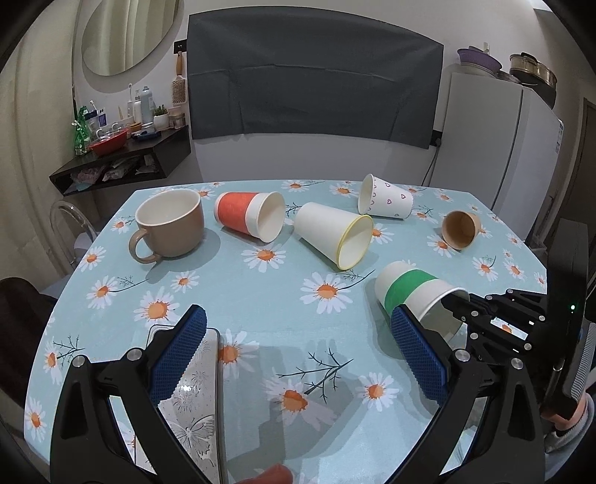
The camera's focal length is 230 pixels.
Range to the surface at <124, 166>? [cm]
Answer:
68.6
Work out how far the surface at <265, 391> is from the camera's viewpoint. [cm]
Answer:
17.1
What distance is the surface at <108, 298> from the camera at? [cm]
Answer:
22.2
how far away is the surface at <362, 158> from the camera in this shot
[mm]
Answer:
1029
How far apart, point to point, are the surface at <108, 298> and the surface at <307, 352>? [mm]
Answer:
264
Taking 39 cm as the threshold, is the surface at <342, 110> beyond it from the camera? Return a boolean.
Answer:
true
